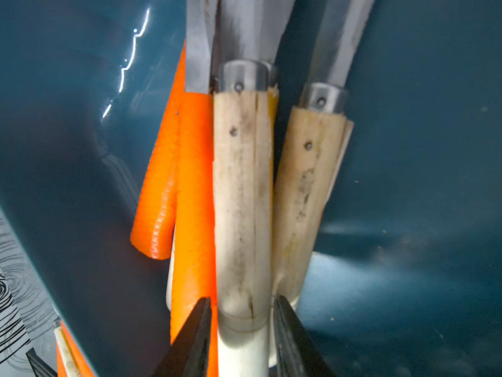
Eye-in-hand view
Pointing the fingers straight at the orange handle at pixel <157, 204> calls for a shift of 5.3cm left and 2.1cm up.
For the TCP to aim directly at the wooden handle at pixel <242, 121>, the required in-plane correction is 0.1cm left and 7.6cm up.
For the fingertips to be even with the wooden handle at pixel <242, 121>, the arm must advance 0.5cm.
